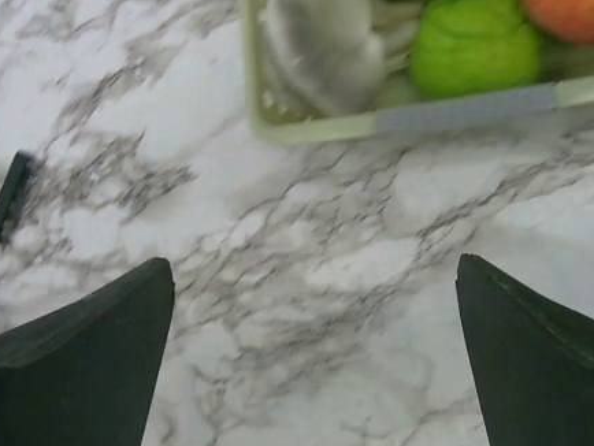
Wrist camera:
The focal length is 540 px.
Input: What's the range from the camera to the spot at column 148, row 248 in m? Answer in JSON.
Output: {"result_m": 0.398}
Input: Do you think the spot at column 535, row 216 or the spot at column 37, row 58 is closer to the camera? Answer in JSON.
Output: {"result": "spot at column 535, row 216"}
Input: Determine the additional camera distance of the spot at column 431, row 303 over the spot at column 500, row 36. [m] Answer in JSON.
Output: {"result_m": 0.074}
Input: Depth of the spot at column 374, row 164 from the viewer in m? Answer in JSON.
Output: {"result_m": 0.330}
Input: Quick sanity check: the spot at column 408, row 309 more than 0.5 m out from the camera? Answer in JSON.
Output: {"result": false}
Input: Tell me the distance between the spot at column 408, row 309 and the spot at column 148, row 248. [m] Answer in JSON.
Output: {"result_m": 0.193}
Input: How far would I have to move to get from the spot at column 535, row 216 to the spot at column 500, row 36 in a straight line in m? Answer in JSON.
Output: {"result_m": 0.105}
